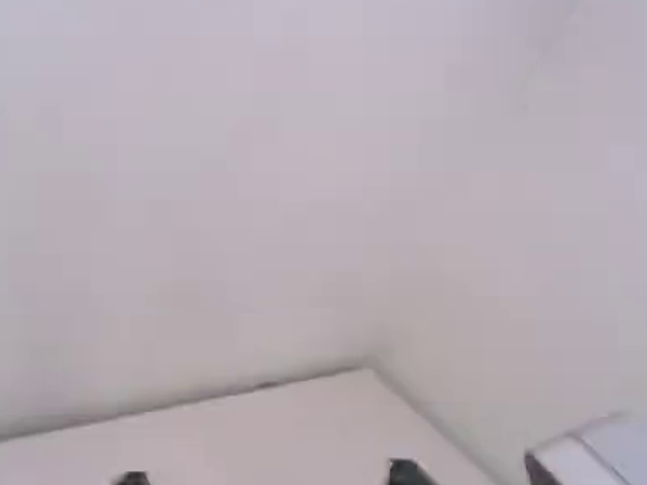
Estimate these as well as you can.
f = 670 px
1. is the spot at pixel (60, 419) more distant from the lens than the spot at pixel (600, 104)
no
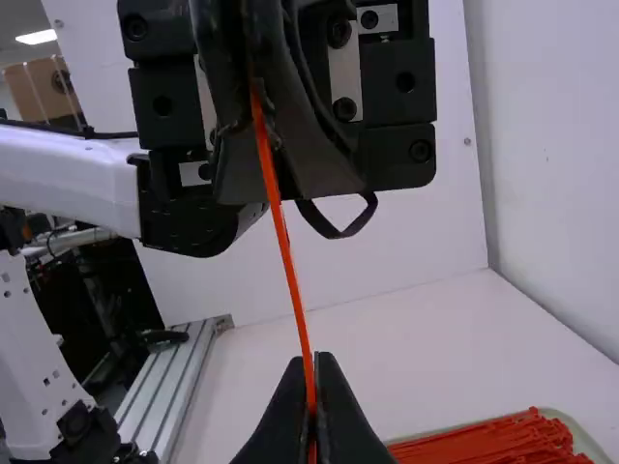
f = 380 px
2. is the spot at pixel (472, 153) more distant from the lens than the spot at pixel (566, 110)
yes
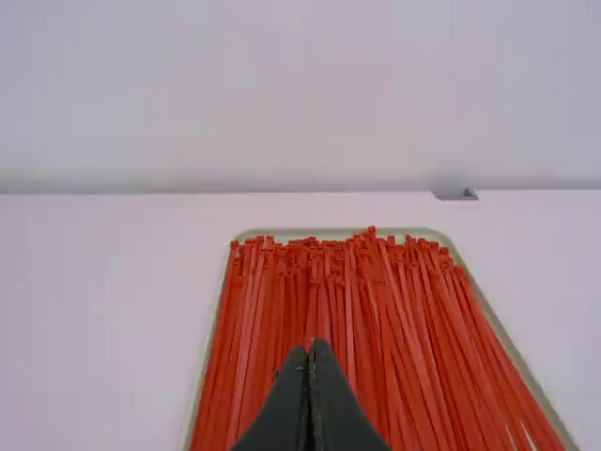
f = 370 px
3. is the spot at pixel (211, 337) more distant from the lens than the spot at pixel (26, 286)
no
